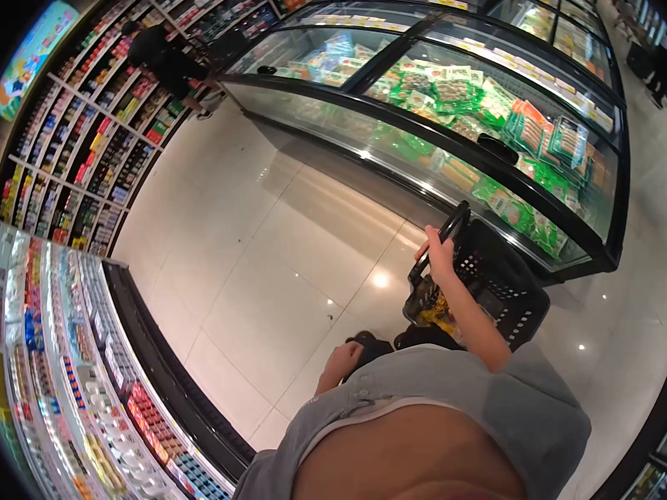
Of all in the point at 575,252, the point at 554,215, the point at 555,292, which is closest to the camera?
the point at 554,215

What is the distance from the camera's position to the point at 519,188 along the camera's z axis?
0.496 metres

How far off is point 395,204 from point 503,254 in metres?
0.717

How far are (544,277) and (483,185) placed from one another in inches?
16.26

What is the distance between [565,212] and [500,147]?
239mm

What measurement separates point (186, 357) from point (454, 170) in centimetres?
199.2

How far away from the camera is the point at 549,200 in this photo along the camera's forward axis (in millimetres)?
459

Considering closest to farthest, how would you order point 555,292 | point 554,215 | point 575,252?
point 554,215
point 575,252
point 555,292

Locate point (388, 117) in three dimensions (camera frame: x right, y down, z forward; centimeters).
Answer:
(14.2, -36.0, 61.4)

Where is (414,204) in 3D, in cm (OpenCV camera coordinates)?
(44.2, -25.2, 134.6)

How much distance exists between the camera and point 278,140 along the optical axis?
154.9 cm

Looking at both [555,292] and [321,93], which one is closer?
[321,93]

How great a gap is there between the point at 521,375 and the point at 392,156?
0.911 m

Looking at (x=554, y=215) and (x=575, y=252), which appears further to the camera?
(x=575, y=252)

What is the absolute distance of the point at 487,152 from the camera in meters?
0.511

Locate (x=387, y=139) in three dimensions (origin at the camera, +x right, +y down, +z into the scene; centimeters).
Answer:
(21.1, -44.9, 94.8)

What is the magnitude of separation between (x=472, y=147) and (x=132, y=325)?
2.275 meters

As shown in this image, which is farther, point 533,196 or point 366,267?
point 366,267

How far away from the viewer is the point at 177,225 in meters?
1.746

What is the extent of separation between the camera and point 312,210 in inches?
59.25

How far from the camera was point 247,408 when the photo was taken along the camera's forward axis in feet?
4.327

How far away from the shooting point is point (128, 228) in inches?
80.42

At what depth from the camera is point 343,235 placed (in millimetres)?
1432
